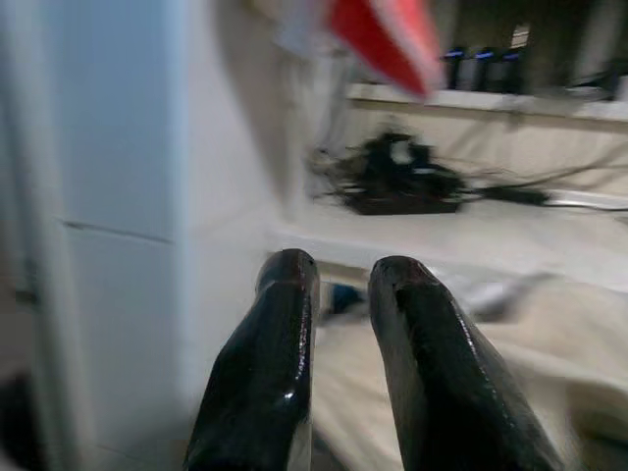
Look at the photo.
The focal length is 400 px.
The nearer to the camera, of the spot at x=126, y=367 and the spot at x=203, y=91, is the spot at x=203, y=91.
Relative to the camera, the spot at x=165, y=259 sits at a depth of 38.3 centimeters.
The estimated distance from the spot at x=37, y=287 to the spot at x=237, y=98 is 29.5 centimeters.
